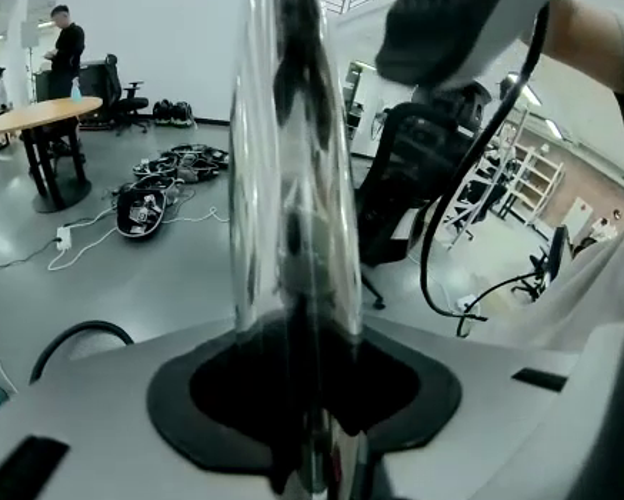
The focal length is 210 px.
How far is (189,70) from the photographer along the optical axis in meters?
2.46

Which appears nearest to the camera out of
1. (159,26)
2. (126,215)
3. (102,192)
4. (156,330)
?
(156,330)

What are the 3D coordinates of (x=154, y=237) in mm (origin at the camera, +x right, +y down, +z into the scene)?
(-1051, -47, 1255)

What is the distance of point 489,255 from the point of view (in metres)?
2.92

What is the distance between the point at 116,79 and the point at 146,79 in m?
0.62

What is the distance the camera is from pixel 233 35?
231.8cm

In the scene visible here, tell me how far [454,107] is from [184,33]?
4.06 metres

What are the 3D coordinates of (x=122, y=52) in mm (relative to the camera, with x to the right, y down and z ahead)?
(-3017, -2970, 1765)

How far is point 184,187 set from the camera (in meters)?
1.74

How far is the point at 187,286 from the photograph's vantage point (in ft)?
3.66

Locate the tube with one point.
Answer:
[284,132]

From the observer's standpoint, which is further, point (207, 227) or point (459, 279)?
point (459, 279)

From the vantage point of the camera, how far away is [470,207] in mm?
2214

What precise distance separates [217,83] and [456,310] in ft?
14.70

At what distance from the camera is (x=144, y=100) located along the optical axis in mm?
2267

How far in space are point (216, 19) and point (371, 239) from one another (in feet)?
13.44

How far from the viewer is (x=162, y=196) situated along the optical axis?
1.35 m

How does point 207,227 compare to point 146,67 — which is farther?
point 146,67
